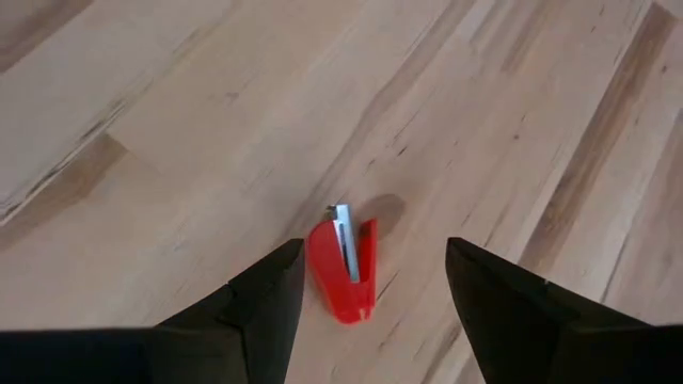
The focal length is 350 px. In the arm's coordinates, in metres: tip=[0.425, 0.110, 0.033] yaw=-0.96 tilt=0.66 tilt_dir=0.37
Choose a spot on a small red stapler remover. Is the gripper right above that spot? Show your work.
Small red stapler remover: pixel (343, 267)
Spot straight below the gripper: (364, 261)
Error right in the image ≈ -0.009 m
Error up in the image ≈ -0.002 m
Image right, in the arm's axes = (cos(yaw), sin(yaw)) = (cos(-0.96), sin(-0.96)) = (0.574, -0.819)
Image up, in the arm's axes = (-sin(yaw), cos(yaw)) = (0.819, 0.574)
Move = error right * image right + error up * image up = -0.009 * (0.574, -0.819) + (-0.002) * (0.819, 0.574) = (-0.007, 0.006) m
New position = tip + move = (0.425, 0.110) + (-0.007, 0.006) = (0.418, 0.116) m
Length of the move = sqrt((-0.007)^2 + 0.006^2) = 0.009 m
Lined up (within 0.02 m)? 0.009 < 0.02, so yes
